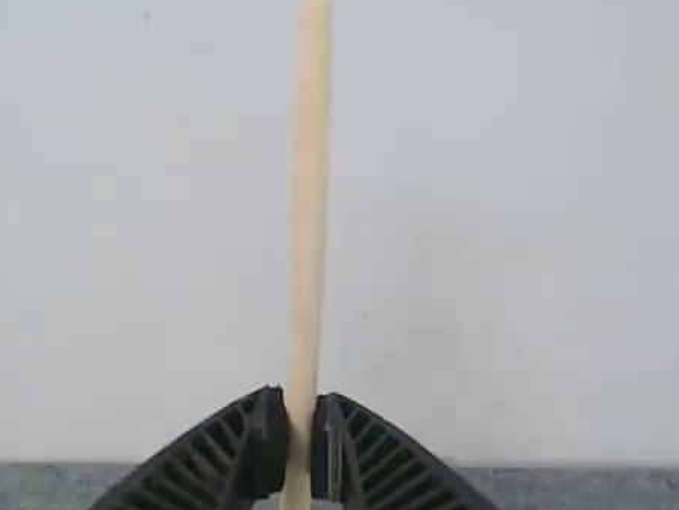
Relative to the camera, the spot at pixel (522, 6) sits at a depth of 326 mm.
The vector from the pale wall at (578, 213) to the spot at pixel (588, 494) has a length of 211 mm.
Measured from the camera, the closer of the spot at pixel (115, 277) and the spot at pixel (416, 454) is the spot at pixel (416, 454).
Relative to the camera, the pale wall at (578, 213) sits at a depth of 382 mm.
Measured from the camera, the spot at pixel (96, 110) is 339 mm away.
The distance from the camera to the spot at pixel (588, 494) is 468 mm.
